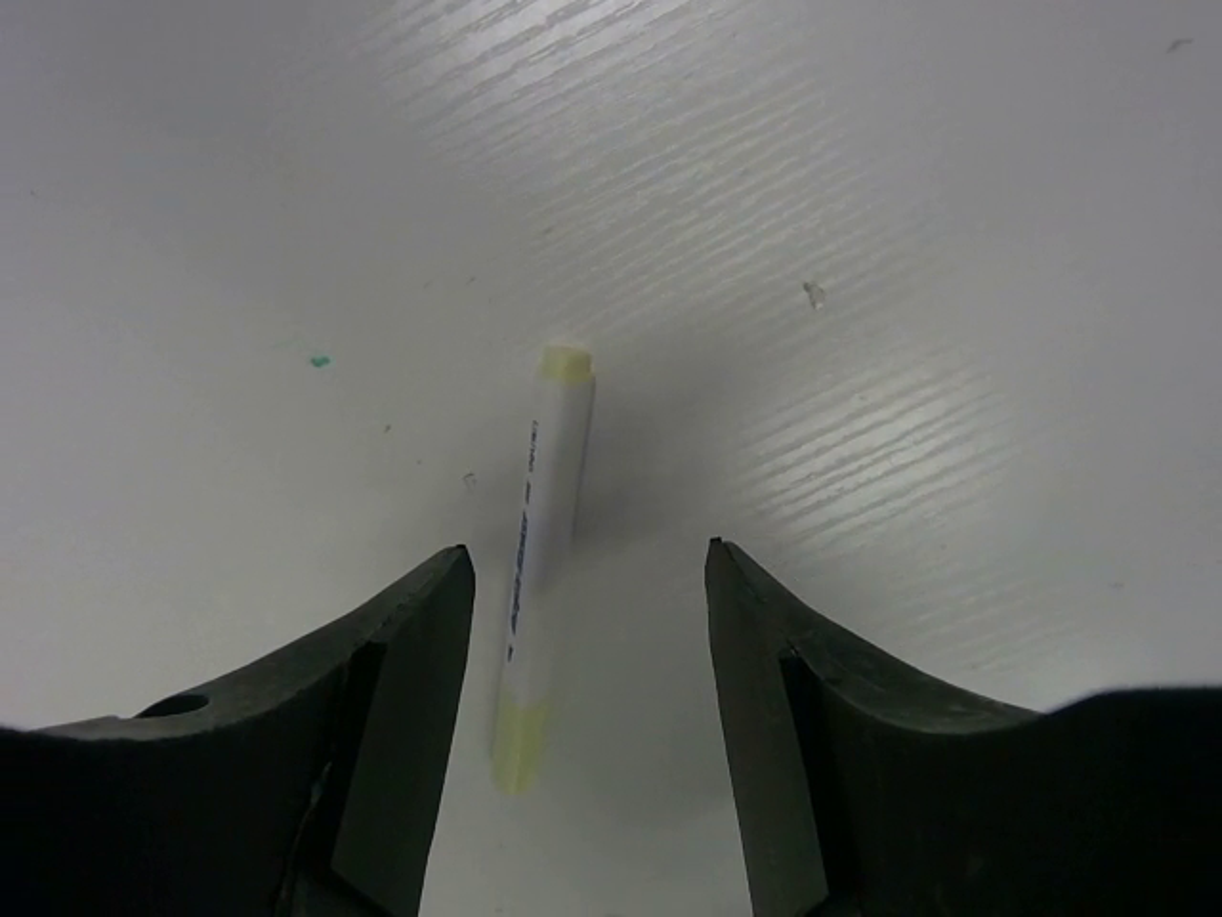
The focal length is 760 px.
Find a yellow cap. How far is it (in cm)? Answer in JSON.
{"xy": [566, 363], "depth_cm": 17.8}
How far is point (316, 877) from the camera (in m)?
0.073
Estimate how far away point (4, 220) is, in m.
0.169
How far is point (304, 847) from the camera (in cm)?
6.9
